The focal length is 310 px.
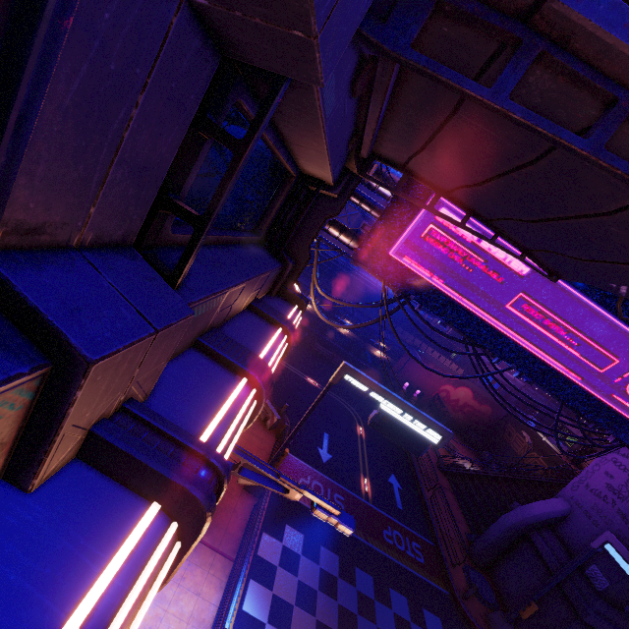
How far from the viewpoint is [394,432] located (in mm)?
12734

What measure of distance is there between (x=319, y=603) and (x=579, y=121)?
15.4 metres

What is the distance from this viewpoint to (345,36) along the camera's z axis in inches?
60.4

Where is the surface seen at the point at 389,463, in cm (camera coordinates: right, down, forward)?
(551, 1091, 2305)

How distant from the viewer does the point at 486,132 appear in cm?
296

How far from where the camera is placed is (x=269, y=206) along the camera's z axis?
17.4 feet

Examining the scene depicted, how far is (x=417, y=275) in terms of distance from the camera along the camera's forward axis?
1196 centimetres

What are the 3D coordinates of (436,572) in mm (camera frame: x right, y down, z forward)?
(6395, 13484, 16438)

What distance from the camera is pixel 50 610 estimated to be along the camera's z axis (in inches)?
44.9

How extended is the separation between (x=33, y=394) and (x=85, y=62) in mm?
1233

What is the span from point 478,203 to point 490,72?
2.93m

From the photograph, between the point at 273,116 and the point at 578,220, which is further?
the point at 578,220

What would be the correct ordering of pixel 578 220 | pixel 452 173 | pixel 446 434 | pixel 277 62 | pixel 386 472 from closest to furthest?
pixel 277 62, pixel 578 220, pixel 452 173, pixel 446 434, pixel 386 472

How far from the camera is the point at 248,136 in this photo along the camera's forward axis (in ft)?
6.51

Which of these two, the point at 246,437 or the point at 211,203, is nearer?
the point at 211,203

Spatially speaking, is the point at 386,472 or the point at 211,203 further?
the point at 386,472

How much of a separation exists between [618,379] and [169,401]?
52.1 feet

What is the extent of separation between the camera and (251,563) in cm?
1143

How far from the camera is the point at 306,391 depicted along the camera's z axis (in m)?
25.0

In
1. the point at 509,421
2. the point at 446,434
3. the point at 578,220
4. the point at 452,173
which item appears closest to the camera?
the point at 578,220

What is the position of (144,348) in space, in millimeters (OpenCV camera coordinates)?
(-863, 173, 1602)

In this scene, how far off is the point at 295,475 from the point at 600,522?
50.7 ft

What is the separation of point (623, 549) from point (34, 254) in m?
20.3
